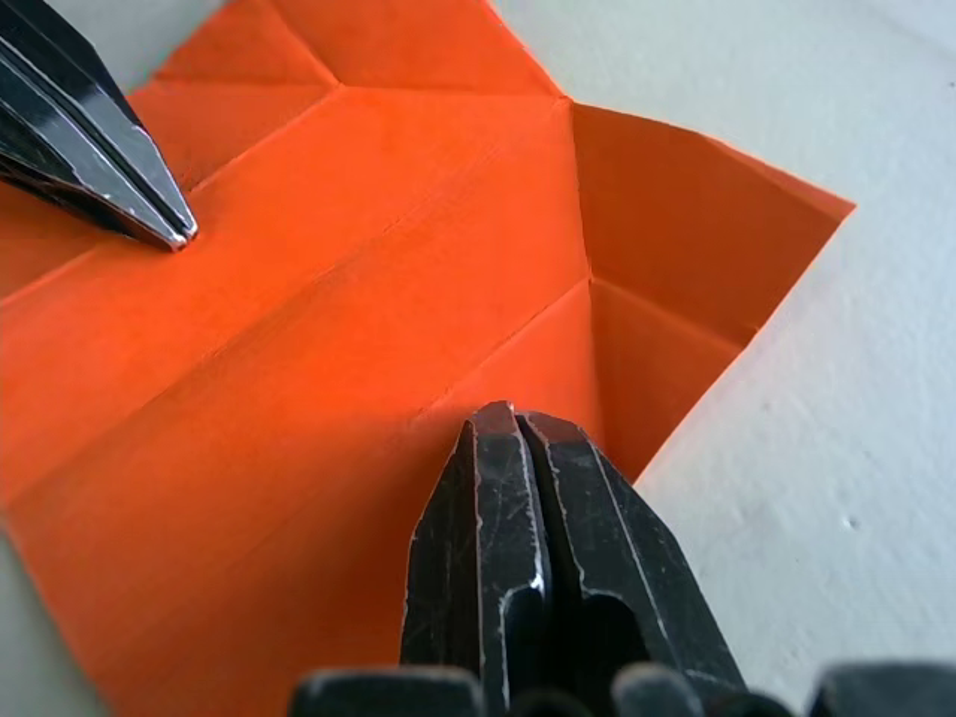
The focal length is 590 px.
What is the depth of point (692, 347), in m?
0.109
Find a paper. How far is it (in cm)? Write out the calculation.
Location: (436, 238)
Edge pixels: (28, 568), (594, 109)
Size in the image = sqrt((594 - 28)^2 + (568 - 109)^2) = 729 px
Actual size ≈ 14.2 cm
Depth = focal length * actual size / size in the image = 590 * 14.2 / 729 = 11.5 cm
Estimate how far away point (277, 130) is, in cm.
13.6
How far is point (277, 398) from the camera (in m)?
0.107
